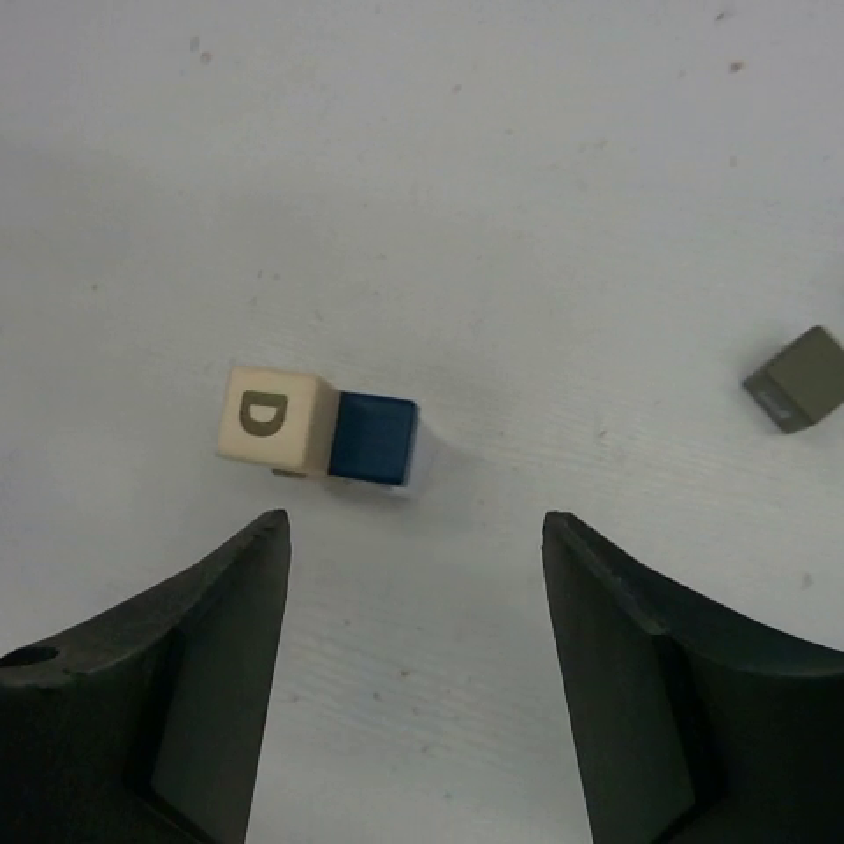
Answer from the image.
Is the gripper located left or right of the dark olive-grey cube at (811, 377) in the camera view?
left
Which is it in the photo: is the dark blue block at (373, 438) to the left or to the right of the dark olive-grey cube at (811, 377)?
left
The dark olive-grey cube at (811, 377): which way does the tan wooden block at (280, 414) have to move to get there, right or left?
right
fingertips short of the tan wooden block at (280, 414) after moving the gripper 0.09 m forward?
No.
